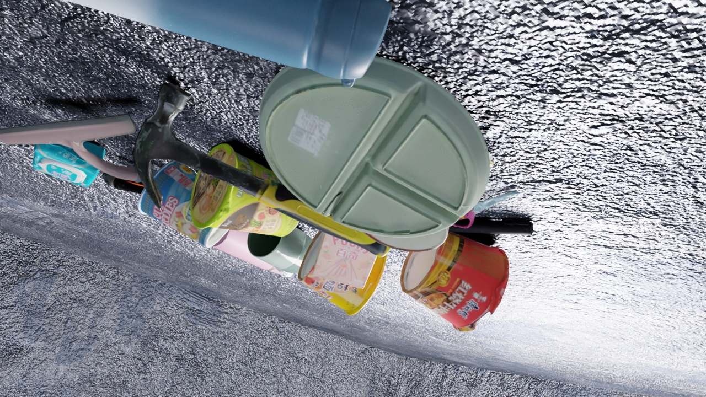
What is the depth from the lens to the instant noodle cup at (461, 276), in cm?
74.4
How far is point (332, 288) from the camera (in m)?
0.82
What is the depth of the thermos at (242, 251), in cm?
104.3
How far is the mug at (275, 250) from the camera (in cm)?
93.4
